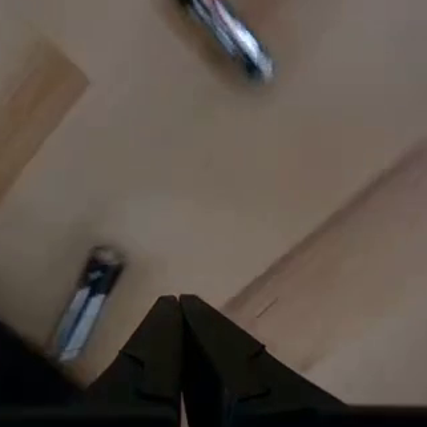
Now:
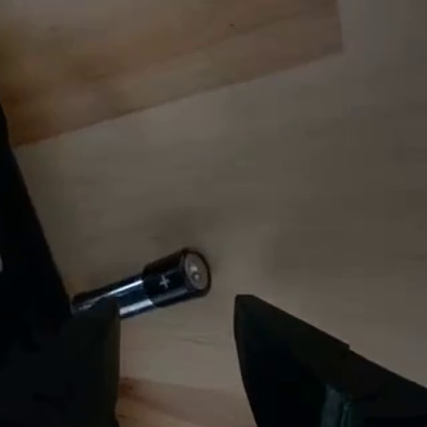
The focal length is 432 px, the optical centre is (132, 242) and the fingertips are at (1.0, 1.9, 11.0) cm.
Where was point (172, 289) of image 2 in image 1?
[105, 273]
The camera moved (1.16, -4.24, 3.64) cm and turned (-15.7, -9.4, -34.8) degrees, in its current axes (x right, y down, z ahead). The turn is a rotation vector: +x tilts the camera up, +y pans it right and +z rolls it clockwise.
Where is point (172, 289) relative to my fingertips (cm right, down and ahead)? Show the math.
Match in image 1: (105, 273)
Lens distortion: small
Without the rotation = (105, 273) rotated by (15.7, 9.4, 34.8) degrees = (195, 160)
Shift in y = 160 - 289 = -129 px
Pixels from centre = 160 - 242 = -82 px
Depth = (focal length · move down - pixels from centre · move ahead) / shift = (432 · (-4.24) - (-82) · 3.64) / (-129) = (-1831.68 - (-298.48)) / (-129) = -1533.2 / (-129) = 11.9 cm
Right of the camera = (x - centre x) · depth / focal length = (172 - 132) · 11.9 / 432 = 1.1 cm
Down from the camera = (y - centre y) · depth / focal length = (289 - 242) · 11.9 / 432 = 1.3 cm
From the fingertips = (right, down, depth) - fingertips = (1.1, 1.3, 11.9) - (1.0, 1.9, 11.0) = (0.1, -0.6, 0.9) cm
Would the fingertips close on that exact spot? maybe
